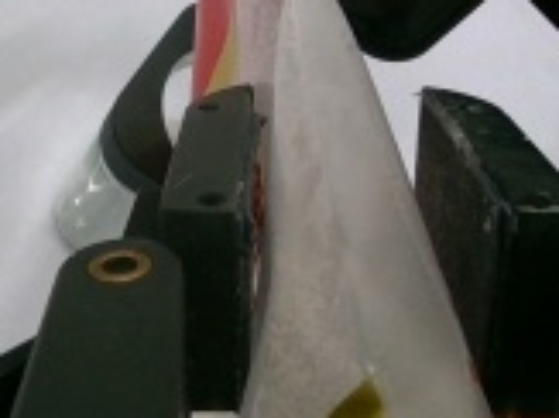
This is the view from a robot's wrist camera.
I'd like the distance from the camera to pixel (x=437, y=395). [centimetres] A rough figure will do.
About 7 cm.
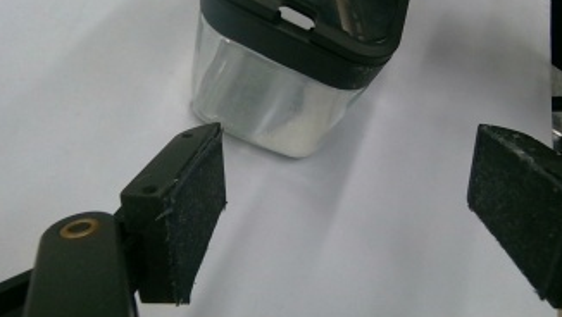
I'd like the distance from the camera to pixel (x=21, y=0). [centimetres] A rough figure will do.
About 19 cm.
